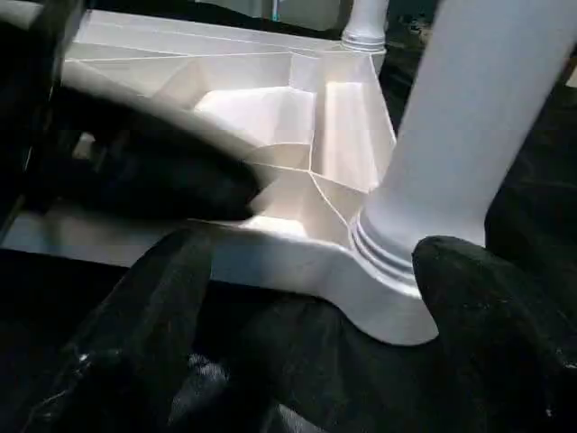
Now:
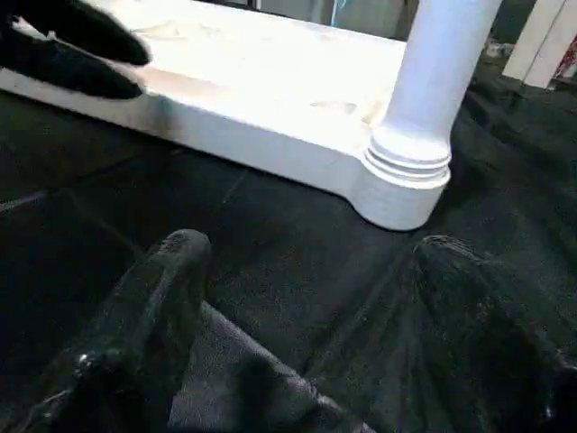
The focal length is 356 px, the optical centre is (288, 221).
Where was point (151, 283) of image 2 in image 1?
on the gripper
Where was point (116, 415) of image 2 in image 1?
on the gripper
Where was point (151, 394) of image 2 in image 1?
on the gripper
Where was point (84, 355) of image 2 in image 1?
on the gripper
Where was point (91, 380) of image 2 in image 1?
on the gripper
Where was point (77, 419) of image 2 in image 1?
on the gripper
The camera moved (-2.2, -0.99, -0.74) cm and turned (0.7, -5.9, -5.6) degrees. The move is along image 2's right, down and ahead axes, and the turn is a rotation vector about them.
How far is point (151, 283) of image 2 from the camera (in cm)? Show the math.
In image 1: it moves with the camera, so can't triangulate
Depth by eye ≈ 6.8 cm
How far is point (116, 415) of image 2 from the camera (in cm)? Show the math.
In image 1: it moves with the camera, so can't triangulate
Depth by eye ≈ 5.9 cm
